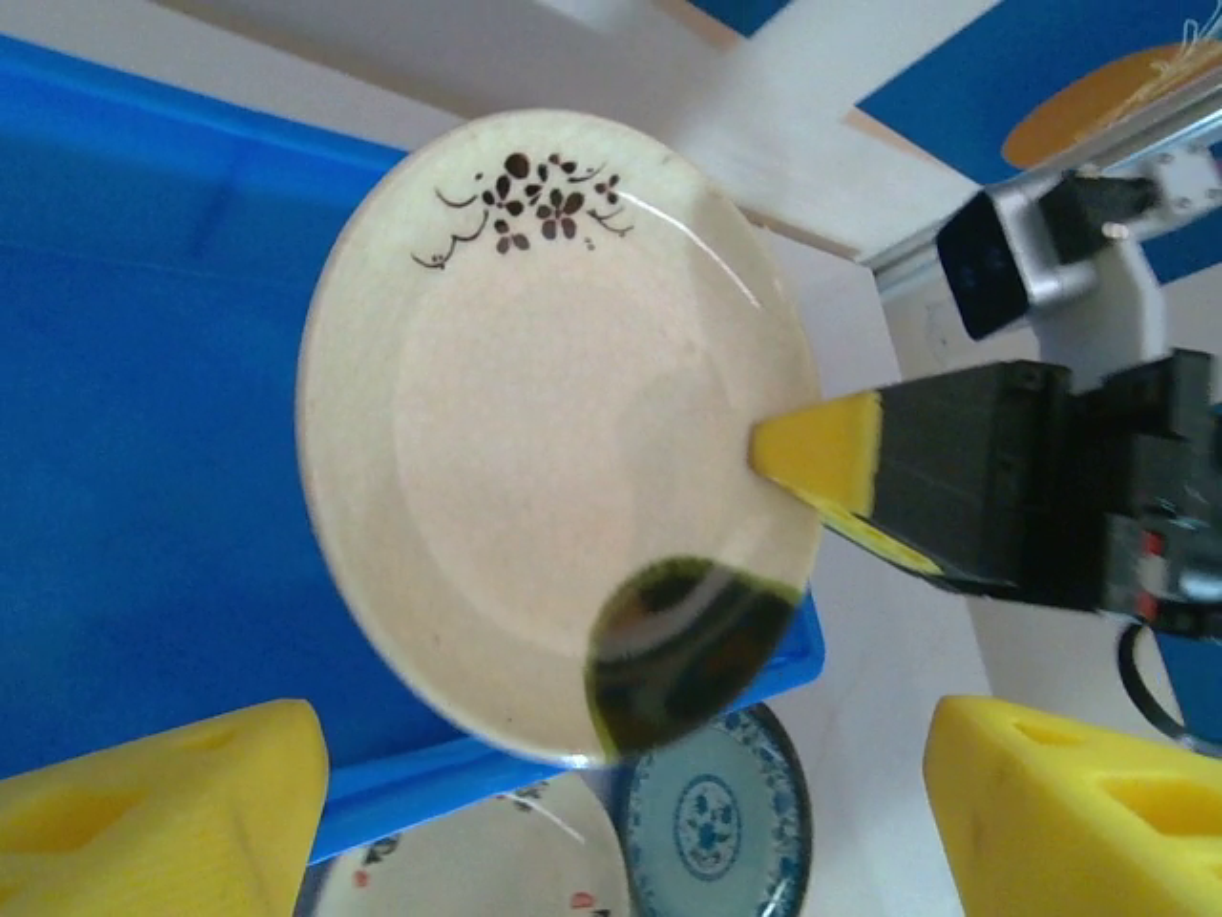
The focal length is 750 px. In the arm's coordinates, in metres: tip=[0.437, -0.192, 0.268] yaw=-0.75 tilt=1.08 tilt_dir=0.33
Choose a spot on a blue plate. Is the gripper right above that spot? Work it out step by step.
Blue plate: at (715, 812)
Where the gripper would land: (168, 789)
Error right in the image ~ 0.281 m
Error up in the image ~ -0.009 m
Image right, in the arm's axes = (cos(yaw), sin(yaw)) = (cos(-0.75), sin(-0.75)) = (0.732, -0.682)
Image up, in the arm's axes = (-sin(yaw), cos(yaw)) = (0.682, 0.732)
Move = error right * image right + error up * image up = 0.281 * (0.732, -0.682) + (-0.009) * (0.682, 0.732) = (0.200, -0.198) m
Target = tip + move = (0.437, -0.192) + (0.200, -0.198) = (0.637, -0.390) m
Distance to move = sqrt(0.200**2 + (-0.198)**2) = 0.281 m
Lined up (within 0.02 m)? 0.281 >= 0.02, so no
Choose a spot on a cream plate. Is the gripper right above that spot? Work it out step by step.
Cream plate: at (554, 333)
Where the gripper would land: (168, 789)
Error right in the image ~ 0.024 m
Error up in the image ~ 0.099 m
Image right, in the arm's axes = (cos(yaw), sin(yaw)) = (cos(-0.75), sin(-0.75)) = (0.732, -0.682)
Image up, in the arm's axes = (-sin(yaw), cos(yaw)) = (0.682, 0.732)
Move = error right * image right + error up * image up = 0.024 * (0.732, -0.682) + 0.099 * (0.682, 0.732) = (0.085, 0.056) m
Target = tip + move = (0.437, -0.192) + (0.085, 0.056) = (0.522, -0.136) m
Distance to move = sqrt(0.085**2 + 0.056**2) = 0.102 m
Lined up (within 0.02 m)? 0.102 >= 0.02, so no
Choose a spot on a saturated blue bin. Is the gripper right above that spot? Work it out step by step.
Saturated blue bin: at (172, 218)
Where the gripper would land: (168, 789)
Error right in the image ~ -0.052 m
Error up in the image ~ 0.197 m
Image right, in the arm's axes = (cos(yaw), sin(yaw)) = (cos(-0.75), sin(-0.75)) = (0.732, -0.682)
Image up, in the arm's axes = (-sin(yaw), cos(yaw)) = (0.682, 0.732)
Move = error right * image right + error up * image up = -0.052 * (0.732, -0.682) + 0.197 * (0.682, 0.732) = (0.096, 0.180) m
Target = tip + move = (0.437, -0.192) + (0.096, 0.180) = (0.533, -0.012) m
Distance to move = sqrt(0.096**2 + 0.180**2) = 0.204 m
Lined up (within 0.02 m)? 0.204 >= 0.02, so no
